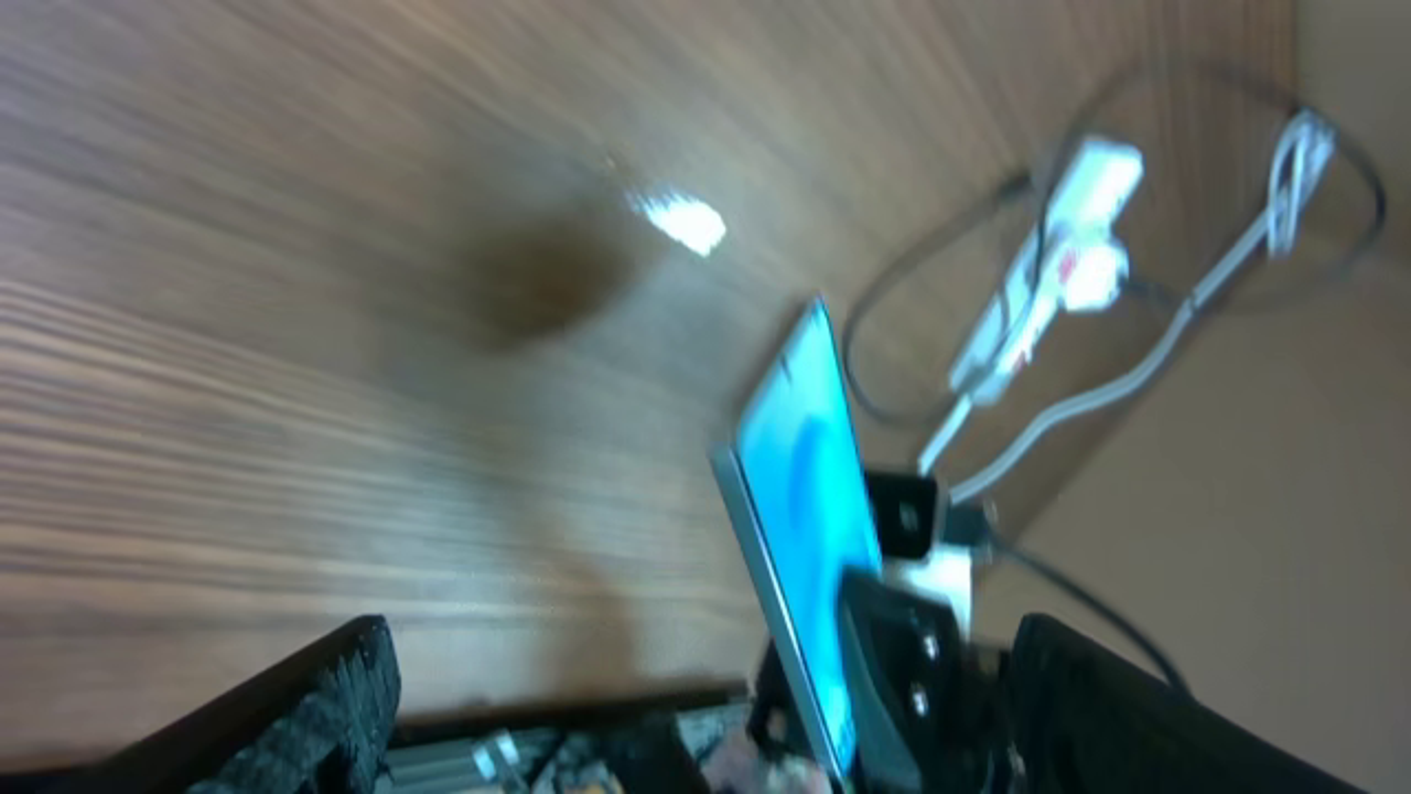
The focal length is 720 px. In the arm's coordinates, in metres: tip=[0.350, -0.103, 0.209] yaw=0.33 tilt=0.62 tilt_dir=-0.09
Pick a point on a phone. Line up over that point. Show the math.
Phone: pixel (785, 462)
Going straight down, the gripper lands at: (344, 140)
Gap right in the picture ≈ 0.061 m
Gap up in the picture ≈ -0.042 m
Picture right, in the arm's axes = (cos(yaw), sin(yaw)) = (cos(0.33), sin(0.33)) = (0.946, 0.324)
Picture up, in the arm's axes = (-sin(yaw), cos(yaw)) = (-0.324, 0.946)
Move = gap right × picture right + gap up × picture up = 0.061 × (0.946, 0.324) + (-0.042) × (-0.324, 0.946) = (0.071, -0.020) m
Target = tip + move = (0.350, -0.103) + (0.071, -0.020) = (0.421, -0.123) m
Length of the move = √(0.071² + (-0.020)²) = 0.074 m
Already lined up (within 0.02 m)? 0.074 ≥ 0.02, so no
